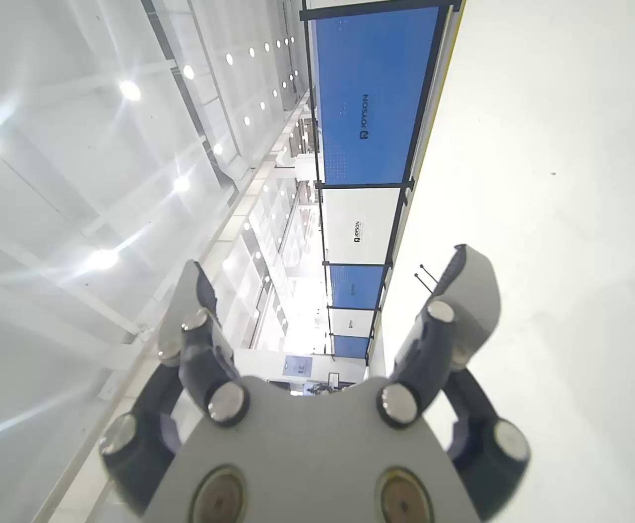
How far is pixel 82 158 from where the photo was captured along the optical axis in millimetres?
2353

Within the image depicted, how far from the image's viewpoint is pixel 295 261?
5938 millimetres

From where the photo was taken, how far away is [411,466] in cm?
4.8

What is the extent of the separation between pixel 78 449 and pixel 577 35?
511.7cm

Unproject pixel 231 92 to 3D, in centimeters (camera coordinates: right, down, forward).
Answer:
(-193.8, -286.7, 415.9)

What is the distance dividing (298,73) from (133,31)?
4.56 meters

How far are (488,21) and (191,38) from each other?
475.7 centimetres

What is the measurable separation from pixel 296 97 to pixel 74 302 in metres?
6.45

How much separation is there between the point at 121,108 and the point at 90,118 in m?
0.37

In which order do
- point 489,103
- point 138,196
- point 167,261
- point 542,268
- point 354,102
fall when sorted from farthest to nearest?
point 167,261 → point 138,196 → point 354,102 → point 489,103 → point 542,268

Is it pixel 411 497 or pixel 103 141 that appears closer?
pixel 411 497

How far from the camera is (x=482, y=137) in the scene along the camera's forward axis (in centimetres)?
24.9

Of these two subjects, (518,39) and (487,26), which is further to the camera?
(487,26)

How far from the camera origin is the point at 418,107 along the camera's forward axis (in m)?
1.42

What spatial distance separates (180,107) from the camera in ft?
10.85

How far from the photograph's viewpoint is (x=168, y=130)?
318.6 cm

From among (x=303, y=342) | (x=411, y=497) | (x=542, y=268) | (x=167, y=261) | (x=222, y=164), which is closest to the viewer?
(x=411, y=497)

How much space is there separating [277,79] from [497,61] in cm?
639.9

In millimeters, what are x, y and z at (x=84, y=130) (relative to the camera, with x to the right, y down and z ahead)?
(-2655, -1213, 2331)

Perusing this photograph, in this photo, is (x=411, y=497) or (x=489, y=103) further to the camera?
(x=489, y=103)

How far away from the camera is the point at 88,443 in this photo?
2.83m

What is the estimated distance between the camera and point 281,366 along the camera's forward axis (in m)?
4.47

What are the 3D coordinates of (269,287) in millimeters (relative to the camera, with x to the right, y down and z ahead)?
(-1667, 1092, 5653)
